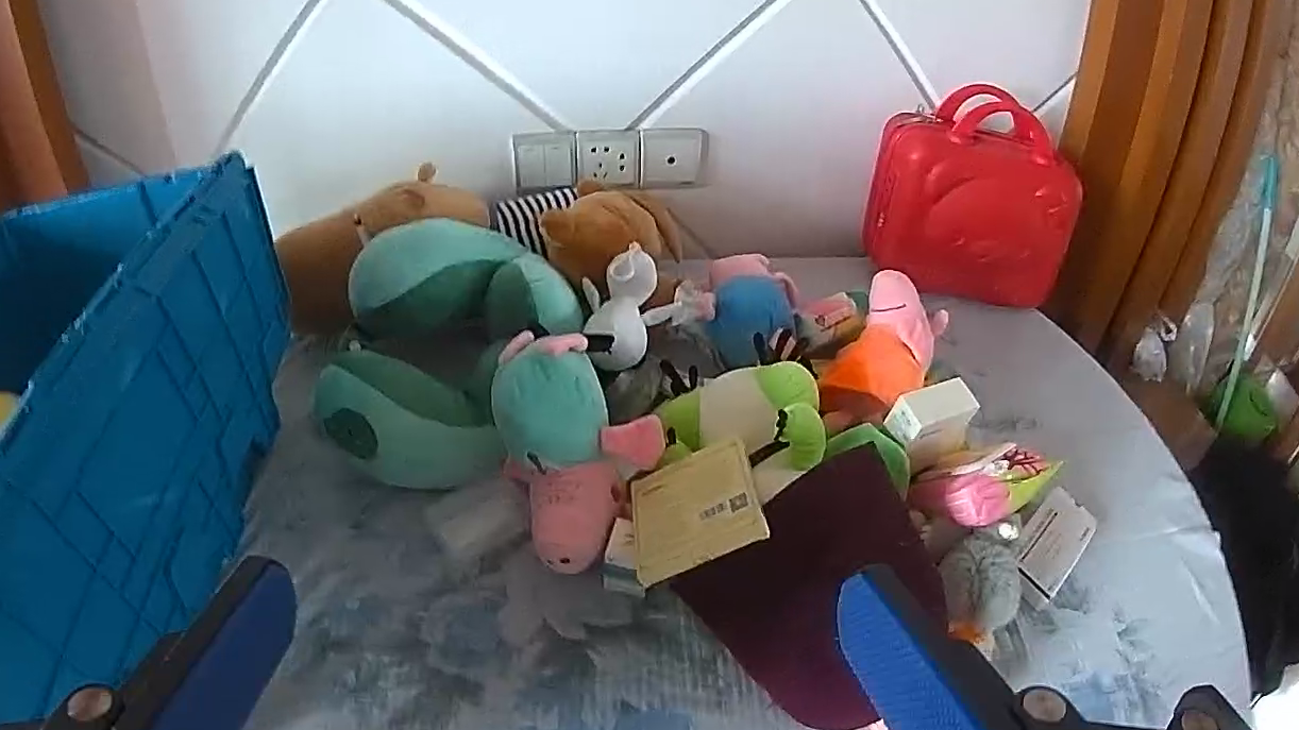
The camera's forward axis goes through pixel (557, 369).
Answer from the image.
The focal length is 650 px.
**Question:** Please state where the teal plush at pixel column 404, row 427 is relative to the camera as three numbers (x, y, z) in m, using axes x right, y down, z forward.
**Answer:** (-0.132, 0.043, 0.556)

